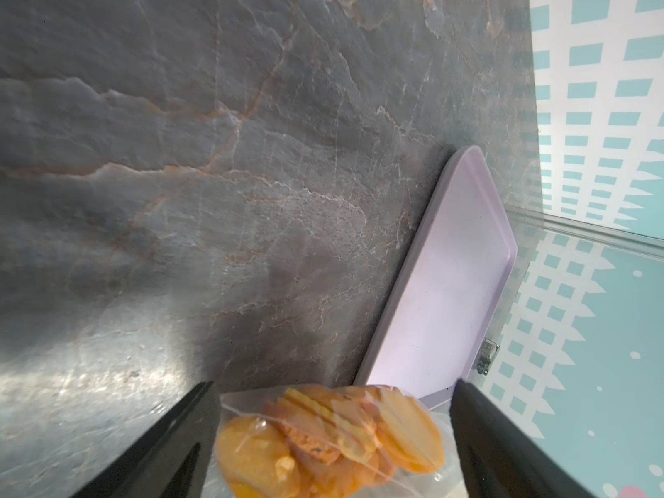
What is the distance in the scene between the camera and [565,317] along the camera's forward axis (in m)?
0.71

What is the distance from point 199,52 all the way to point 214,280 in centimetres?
8.1

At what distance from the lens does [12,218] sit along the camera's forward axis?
0.07 m

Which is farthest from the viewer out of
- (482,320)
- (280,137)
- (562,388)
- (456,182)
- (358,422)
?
(562,388)

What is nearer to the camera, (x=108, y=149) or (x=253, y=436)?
(x=108, y=149)

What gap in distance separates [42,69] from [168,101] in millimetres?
29

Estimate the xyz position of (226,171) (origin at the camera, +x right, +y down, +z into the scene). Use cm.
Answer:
(-4.2, -2.9, 11.1)

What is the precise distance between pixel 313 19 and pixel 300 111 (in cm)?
3.4

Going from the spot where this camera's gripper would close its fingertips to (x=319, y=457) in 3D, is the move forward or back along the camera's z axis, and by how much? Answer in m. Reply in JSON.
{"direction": "forward", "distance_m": 0.038}

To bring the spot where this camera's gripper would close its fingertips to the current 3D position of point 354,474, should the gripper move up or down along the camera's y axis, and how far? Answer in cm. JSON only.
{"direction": "down", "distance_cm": 5.3}

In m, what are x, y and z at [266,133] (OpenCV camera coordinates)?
(-0.028, -0.046, 0.117)

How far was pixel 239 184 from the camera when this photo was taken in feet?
0.38

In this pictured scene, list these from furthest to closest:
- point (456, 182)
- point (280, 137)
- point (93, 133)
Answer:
point (456, 182)
point (280, 137)
point (93, 133)

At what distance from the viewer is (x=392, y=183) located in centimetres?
19.3

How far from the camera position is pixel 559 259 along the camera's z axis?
74.8cm

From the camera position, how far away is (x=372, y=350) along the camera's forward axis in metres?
0.24

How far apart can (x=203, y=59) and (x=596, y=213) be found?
0.86 meters

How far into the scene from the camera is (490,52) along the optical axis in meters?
0.23

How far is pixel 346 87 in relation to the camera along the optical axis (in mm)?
139

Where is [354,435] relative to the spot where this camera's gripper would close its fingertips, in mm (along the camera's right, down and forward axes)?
(11, 41, 48)

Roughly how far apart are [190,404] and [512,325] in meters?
0.89

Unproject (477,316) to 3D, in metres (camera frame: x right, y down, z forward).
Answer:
(0.248, 0.107, 0.477)

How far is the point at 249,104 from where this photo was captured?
0.11m

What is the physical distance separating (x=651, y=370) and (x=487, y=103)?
739 mm

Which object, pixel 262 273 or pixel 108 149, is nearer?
pixel 108 149

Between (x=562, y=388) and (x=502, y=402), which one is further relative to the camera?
(x=502, y=402)

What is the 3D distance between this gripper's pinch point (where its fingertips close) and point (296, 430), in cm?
5.6
